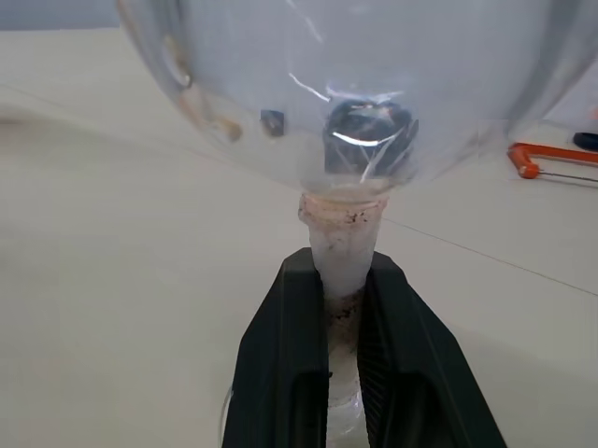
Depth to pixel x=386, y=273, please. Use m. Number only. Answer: 0.08
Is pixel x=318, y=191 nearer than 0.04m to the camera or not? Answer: no
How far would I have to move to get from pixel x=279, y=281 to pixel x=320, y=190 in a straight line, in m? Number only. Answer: 0.02
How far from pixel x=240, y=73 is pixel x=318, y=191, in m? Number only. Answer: 0.03
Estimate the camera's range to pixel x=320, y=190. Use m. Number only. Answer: 0.07
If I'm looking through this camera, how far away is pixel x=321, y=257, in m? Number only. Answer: 0.07
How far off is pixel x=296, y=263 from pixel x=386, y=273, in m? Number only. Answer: 0.02
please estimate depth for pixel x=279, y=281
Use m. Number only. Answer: 0.07
